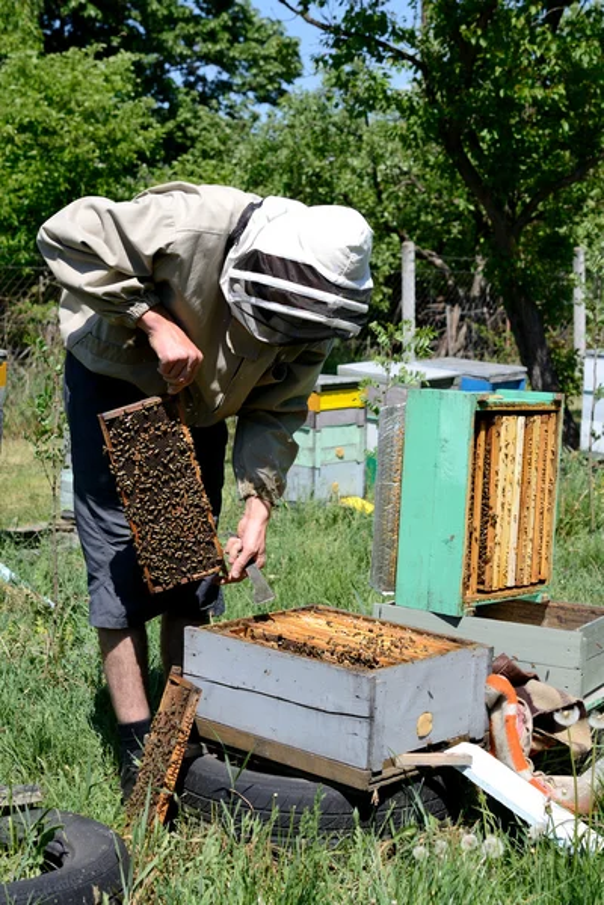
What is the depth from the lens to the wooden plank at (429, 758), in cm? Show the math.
Edge pixels: (395, 758), (473, 758)
Real span across the line of sight ≈ 17.5 cm
Span in pixels = 473 - 395 = 78 px
Focal length ≈ 1090 px
Distance from the camera = focal length * real span / span in pixels = 1090 * 17.5 / 78 = 244.6 cm
